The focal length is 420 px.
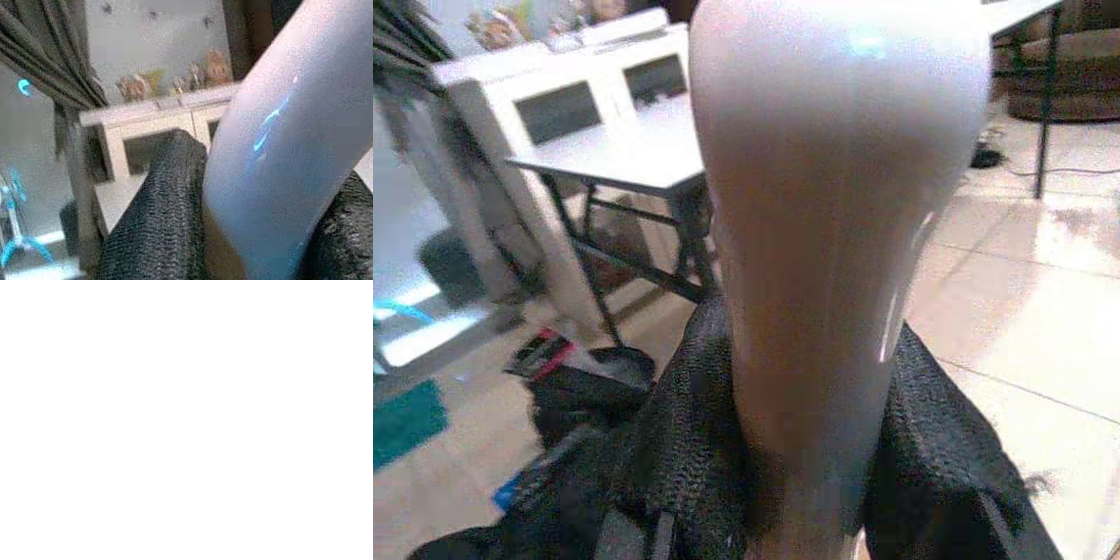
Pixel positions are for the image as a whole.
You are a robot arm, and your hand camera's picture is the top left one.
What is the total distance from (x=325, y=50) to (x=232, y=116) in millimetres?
18

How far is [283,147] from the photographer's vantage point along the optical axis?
0.06m

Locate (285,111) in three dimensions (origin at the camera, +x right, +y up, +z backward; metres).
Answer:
(0.015, 0.004, -0.061)

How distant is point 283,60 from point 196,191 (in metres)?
0.03

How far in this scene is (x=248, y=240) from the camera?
6.7 cm

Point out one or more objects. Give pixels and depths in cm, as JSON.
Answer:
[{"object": "pale handle", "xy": [339, 95], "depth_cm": 5.9}]

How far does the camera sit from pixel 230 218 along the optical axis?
67 millimetres

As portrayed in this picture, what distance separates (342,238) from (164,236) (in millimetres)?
27

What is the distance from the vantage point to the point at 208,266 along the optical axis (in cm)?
7.2

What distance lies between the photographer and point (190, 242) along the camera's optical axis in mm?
62

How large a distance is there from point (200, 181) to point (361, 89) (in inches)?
1.26

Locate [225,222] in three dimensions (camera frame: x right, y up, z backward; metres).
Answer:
(0.006, -0.013, -0.068)

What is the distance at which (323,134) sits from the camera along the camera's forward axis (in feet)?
0.20

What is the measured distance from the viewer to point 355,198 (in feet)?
0.23

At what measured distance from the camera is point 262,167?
6.3 cm
